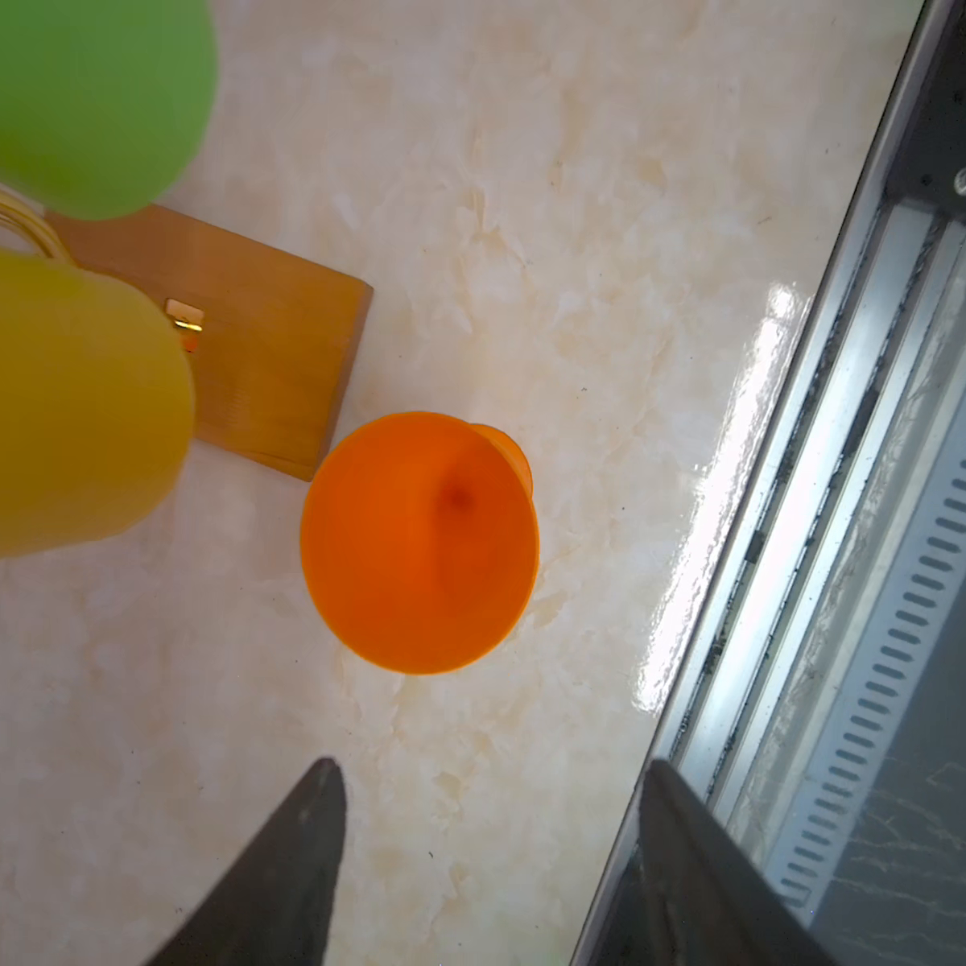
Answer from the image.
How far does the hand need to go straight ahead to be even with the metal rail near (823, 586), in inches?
Roughly 7.9 in
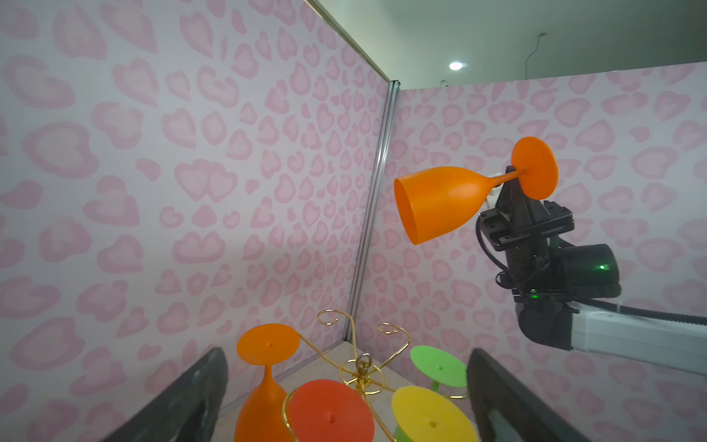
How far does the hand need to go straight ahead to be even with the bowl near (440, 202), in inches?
Roughly 7.9 in
